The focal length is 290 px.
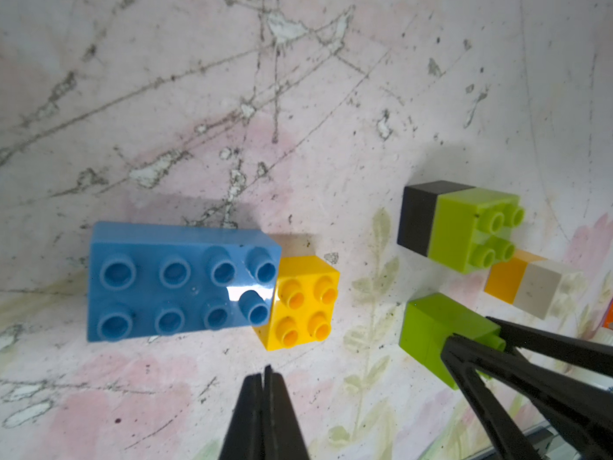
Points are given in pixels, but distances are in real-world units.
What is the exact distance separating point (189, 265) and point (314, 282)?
5.3cm

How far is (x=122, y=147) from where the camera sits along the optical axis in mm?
87

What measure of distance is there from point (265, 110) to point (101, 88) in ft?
0.182

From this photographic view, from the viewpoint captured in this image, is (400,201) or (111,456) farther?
(400,201)

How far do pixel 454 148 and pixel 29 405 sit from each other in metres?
0.225

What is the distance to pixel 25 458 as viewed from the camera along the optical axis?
0.315 ft

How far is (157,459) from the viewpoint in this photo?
0.128m

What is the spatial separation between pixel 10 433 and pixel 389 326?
0.188m

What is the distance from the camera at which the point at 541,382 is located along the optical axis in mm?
133

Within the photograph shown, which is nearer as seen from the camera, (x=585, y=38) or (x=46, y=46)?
(x=46, y=46)

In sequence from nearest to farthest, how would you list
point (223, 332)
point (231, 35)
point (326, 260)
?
point (231, 35)
point (223, 332)
point (326, 260)

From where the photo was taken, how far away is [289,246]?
0.443ft

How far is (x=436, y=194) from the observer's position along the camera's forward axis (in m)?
0.153

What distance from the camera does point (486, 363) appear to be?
0.159m

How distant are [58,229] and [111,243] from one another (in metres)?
0.025

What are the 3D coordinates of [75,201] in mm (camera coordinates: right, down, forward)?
(-74, -9, 84)

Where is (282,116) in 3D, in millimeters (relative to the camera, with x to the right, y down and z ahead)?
(-10, -42, 115)

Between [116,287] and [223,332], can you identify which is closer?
[116,287]

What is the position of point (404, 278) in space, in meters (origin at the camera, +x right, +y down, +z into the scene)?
(0.057, 0.027, 0.188)

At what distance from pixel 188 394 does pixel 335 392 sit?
9.3cm

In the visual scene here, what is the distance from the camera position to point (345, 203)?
0.480 feet

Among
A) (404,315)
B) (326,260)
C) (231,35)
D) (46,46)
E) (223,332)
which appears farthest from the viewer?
(404,315)

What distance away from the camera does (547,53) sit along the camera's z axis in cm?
20.0
